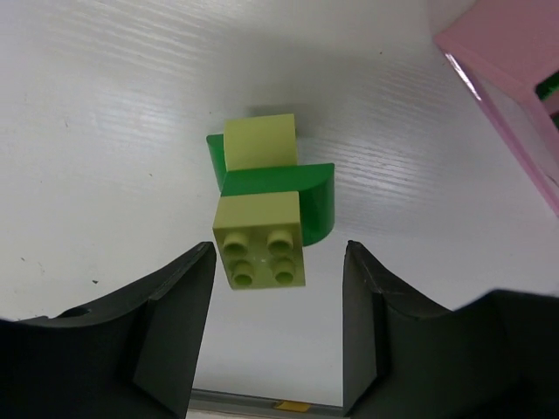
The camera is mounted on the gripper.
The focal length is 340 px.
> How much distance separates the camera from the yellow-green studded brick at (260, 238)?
12.2 cm
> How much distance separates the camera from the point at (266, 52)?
15.5 cm
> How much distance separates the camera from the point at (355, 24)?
14.7 cm
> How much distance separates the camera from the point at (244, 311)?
27.8 cm
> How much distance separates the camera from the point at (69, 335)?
5.1 cm
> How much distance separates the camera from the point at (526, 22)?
10.8 cm
